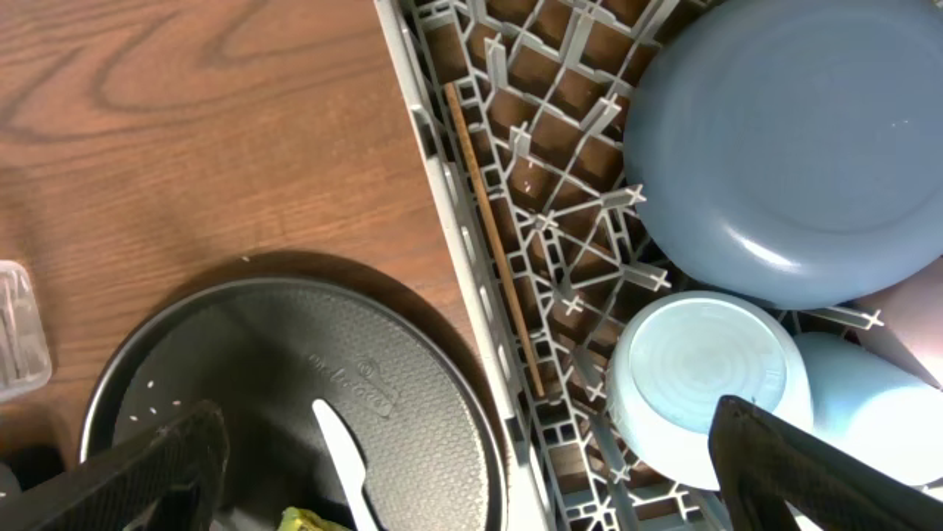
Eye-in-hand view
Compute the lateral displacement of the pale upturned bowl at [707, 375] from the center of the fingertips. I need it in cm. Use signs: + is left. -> -13.6
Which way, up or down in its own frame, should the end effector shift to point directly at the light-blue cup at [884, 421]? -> down
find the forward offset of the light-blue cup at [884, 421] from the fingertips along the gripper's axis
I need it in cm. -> 12.9
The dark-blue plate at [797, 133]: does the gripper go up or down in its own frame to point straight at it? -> up
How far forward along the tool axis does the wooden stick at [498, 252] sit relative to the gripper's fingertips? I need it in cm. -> 25.4
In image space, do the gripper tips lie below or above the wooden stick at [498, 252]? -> below
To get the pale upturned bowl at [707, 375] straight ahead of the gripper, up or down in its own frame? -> down
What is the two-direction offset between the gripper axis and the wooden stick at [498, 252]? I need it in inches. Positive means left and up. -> -0.8, -2.7
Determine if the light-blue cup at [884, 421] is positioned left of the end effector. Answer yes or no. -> no
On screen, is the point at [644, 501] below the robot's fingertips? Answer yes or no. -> yes
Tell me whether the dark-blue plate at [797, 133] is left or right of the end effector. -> right
